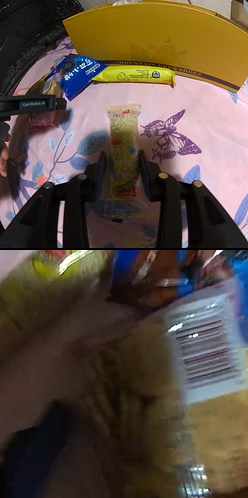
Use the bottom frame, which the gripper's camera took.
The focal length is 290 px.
the pale yellow cracker sleeve at (15,312) z distance from camera: 4.6in
the point at (46,295) z distance from camera: 4.7in
the point at (97,479) z distance from camera: 4.6in
